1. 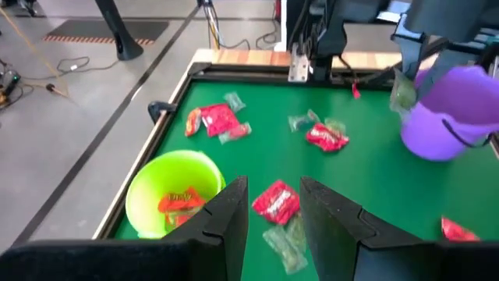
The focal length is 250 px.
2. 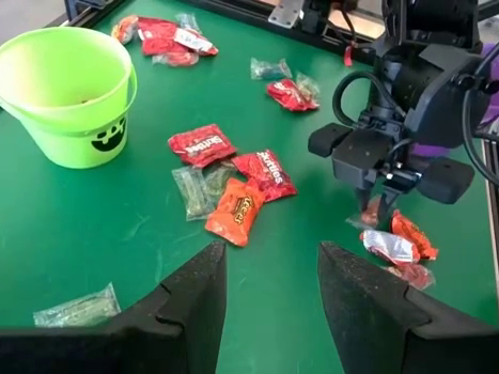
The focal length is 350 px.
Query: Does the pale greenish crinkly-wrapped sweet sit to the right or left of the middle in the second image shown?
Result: left
